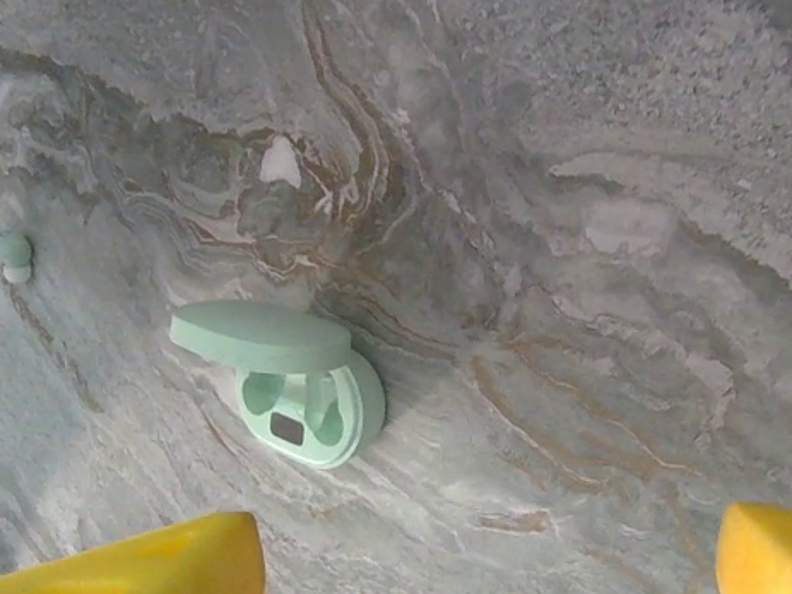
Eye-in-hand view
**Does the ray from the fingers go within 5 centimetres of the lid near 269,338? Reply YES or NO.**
NO.

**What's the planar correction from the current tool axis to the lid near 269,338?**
6 centimetres left; 2 centimetres down.

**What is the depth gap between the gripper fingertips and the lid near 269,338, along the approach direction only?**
9 centimetres.

